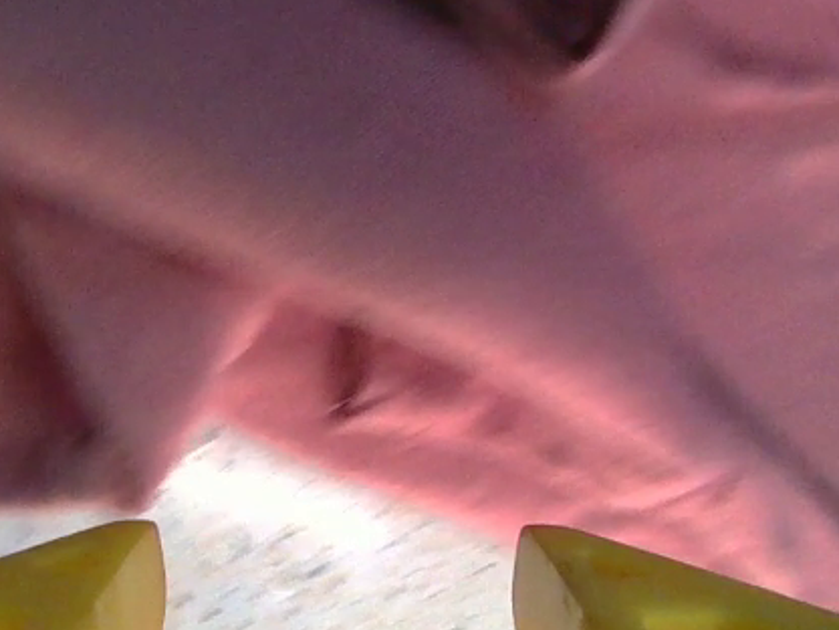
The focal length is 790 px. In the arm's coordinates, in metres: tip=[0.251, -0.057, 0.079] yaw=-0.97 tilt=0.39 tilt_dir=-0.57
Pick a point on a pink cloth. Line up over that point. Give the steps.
Pink cloth: at (575, 229)
Spot straight below the gripper: (212, 345)
Gap right in the image ≈ 0.061 m
Gap up in the image ≈ 0.025 m
Image right, in the arm's axes = (cos(yaw), sin(yaw)) = (cos(-0.97), sin(-0.97)) = (0.565, -0.825)
Image up, in the arm's axes = (-sin(yaw), cos(yaw)) = (0.825, 0.565)
Move = gap right × image right + gap up × image up = 0.061 × (0.565, -0.825) + 0.025 × (0.825, 0.565) = (0.055, -0.036) m
Target = tip + move = (0.251, -0.057) + (0.055, -0.036) = (0.306, -0.093) m
Length of the move = √(0.055² + (-0.036)²) = 0.066 m
Lined up before moving (within 0.02 m)? 0.066 ≥ 0.02, so no
